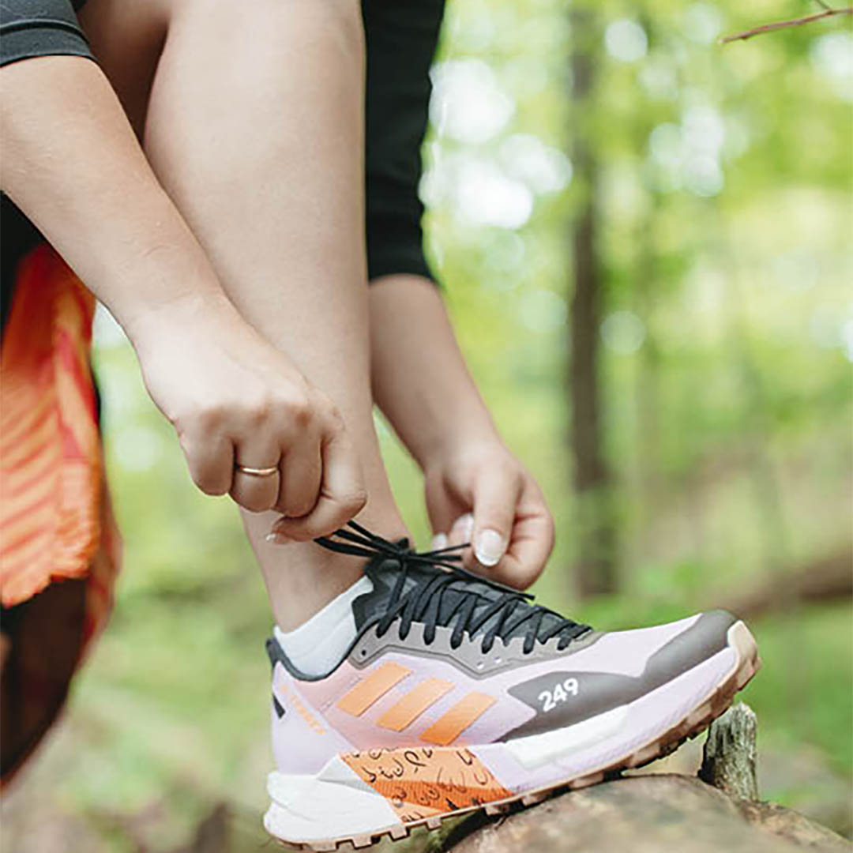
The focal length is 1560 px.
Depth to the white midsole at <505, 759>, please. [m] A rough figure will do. That's 0.83 m.
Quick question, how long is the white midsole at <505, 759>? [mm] 260 mm.
